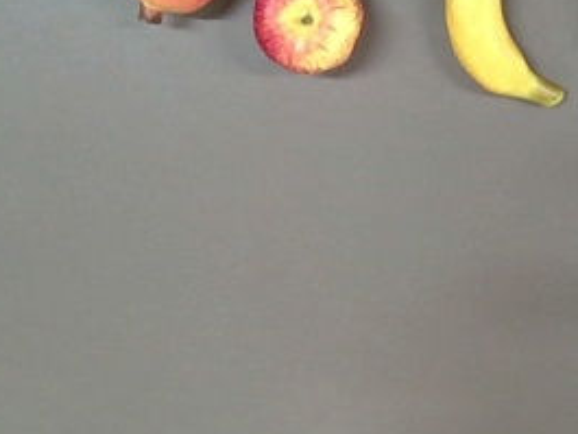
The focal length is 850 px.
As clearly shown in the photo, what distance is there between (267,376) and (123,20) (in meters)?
0.290

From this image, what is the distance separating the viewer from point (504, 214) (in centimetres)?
61.1

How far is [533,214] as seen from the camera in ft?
1.991

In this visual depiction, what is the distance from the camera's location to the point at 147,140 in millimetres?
650

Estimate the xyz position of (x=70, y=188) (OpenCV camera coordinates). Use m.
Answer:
(-0.164, -0.022, 0.669)

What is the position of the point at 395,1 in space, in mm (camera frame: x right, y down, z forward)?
(77, -154, 595)

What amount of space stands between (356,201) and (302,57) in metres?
0.126

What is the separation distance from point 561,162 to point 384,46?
0.153 m

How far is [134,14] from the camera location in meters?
0.632

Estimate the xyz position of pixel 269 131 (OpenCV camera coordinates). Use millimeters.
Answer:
(-13, -63, 631)

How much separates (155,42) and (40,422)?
32.3 centimetres

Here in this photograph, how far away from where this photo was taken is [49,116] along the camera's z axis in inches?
25.98

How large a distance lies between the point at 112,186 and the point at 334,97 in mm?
184

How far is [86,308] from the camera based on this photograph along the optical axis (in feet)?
2.257

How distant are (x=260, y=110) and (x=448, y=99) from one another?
138mm

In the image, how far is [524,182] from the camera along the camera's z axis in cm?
60.3

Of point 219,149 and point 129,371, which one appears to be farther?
point 129,371

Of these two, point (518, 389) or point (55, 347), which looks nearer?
point (518, 389)

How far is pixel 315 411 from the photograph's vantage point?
2.200 feet

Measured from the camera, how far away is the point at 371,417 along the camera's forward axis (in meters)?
0.663

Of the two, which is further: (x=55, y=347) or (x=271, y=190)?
(x=55, y=347)
